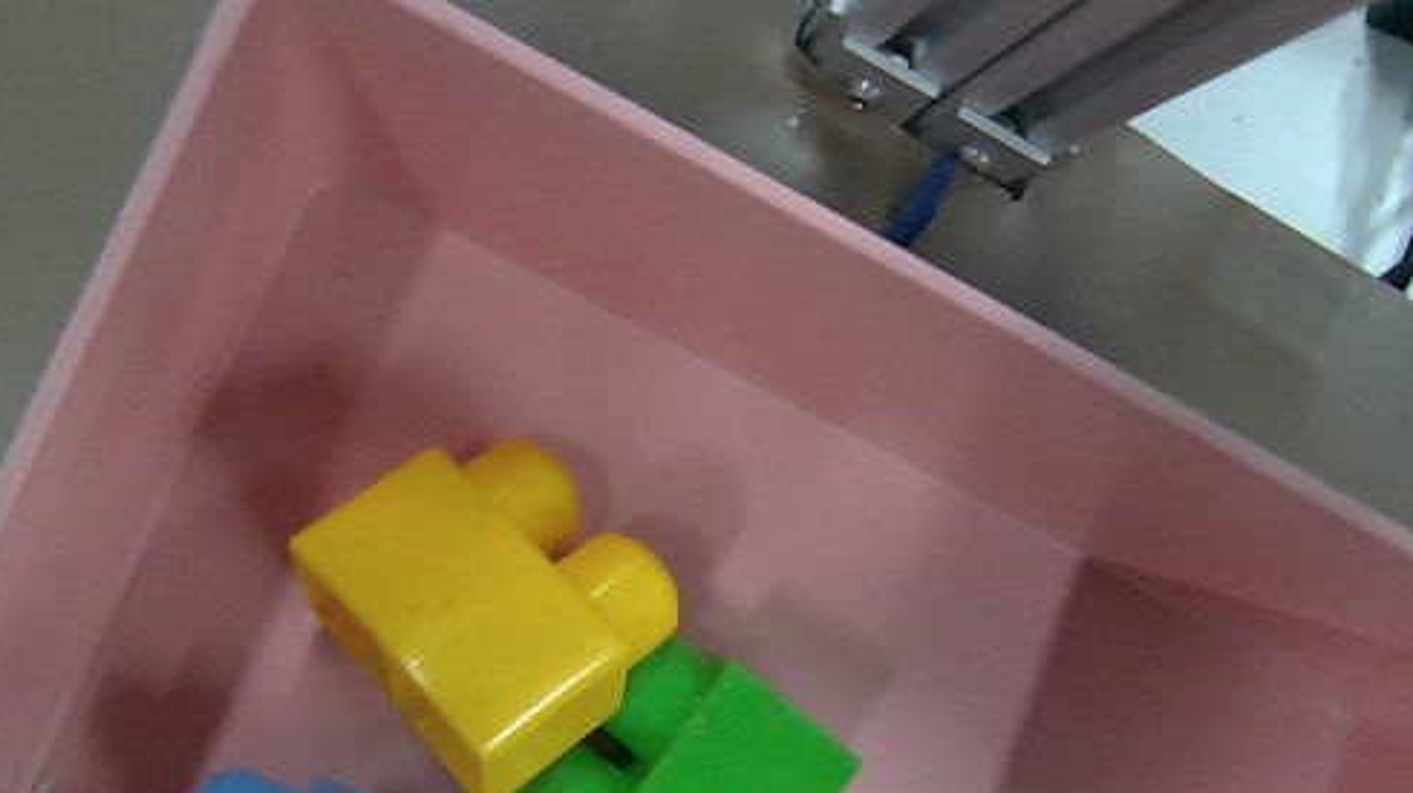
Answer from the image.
> Give your best guess for how wide the yellow block seen at (506, 647) is.
7.0cm
